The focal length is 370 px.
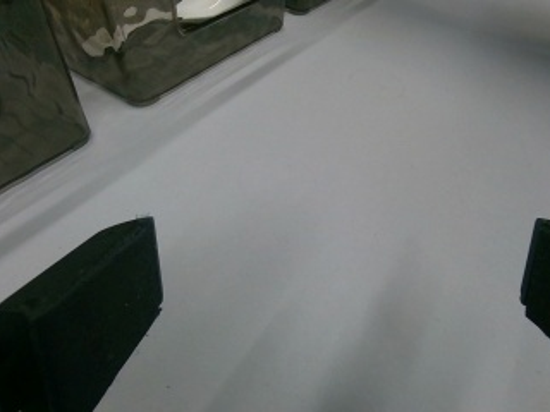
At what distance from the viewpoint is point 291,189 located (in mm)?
189

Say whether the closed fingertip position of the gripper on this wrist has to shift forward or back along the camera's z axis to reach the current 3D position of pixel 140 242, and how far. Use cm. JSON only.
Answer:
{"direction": "back", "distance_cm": 3.4}

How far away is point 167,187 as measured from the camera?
0.185m

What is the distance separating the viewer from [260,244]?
167 millimetres

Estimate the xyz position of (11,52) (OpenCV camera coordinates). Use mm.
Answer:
(-101, -59, 152)

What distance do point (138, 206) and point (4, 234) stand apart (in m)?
0.052

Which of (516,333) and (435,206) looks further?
(435,206)

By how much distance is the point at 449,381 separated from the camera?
13.2cm

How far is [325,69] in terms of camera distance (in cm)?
26.6

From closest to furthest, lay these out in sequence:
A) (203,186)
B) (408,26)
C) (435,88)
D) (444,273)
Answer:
(444,273), (203,186), (435,88), (408,26)

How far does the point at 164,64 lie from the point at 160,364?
161 millimetres

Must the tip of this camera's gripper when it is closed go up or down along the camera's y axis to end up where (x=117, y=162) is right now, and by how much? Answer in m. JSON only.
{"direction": "up", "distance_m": 0.030}

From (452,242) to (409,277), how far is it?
3.3 centimetres

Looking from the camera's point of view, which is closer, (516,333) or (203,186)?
(516,333)

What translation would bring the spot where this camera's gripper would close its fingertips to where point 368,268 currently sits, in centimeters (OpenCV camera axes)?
(2.2, 2.0, 5.0)

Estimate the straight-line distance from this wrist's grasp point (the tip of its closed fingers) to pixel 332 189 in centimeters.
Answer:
8.1

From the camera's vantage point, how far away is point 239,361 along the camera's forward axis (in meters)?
0.135

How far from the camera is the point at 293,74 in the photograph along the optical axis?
0.259 m

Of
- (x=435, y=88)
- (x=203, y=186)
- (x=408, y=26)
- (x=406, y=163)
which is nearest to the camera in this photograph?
(x=203, y=186)

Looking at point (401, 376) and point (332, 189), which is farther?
point (332, 189)

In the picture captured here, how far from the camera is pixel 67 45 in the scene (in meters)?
0.222

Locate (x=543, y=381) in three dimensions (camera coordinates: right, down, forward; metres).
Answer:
(0.103, 0.068, 0.133)

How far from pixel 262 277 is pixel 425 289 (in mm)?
71

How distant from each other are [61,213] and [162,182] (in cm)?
4.5

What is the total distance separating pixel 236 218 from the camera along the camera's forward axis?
17.5 centimetres

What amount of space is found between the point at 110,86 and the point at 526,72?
1.019 feet

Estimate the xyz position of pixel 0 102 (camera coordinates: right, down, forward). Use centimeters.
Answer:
(-10.9, -4.2, 15.8)
